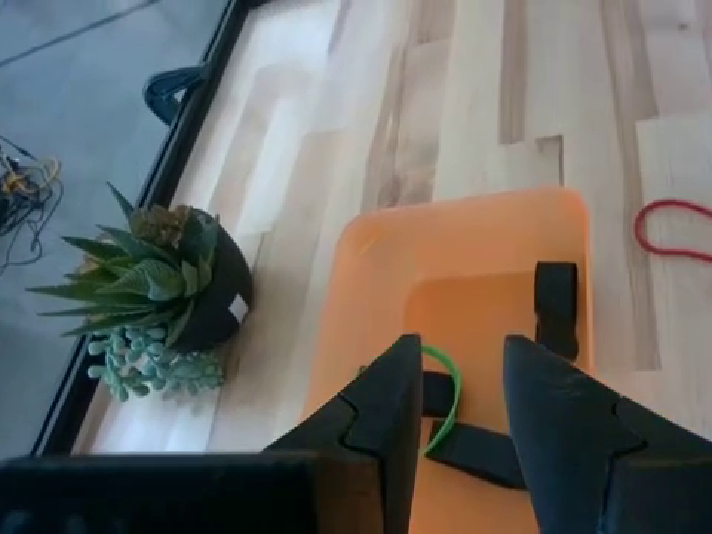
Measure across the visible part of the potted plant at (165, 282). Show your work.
True size ≈ 12.8 cm
Endpoints: (89, 374), (216, 221)
Size in the image = √((216 − 89)² + (374 − 221)²) = 199 px
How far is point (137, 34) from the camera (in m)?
2.840
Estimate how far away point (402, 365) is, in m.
0.087
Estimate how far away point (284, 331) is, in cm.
33.0
